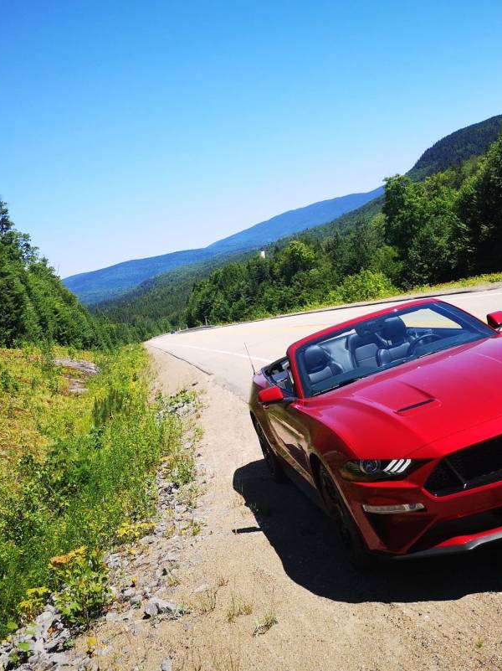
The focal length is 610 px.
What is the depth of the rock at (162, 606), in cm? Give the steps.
Endpoints: (144, 613), (180, 609)
True span ≈ 24.8 cm
Apparent span = √((180 − 144)² + (613 − 609)²) = 36 px
Distance from the camera = focal length × true span / apparent span = 610 × 24.8 / 36 = 420.2 cm
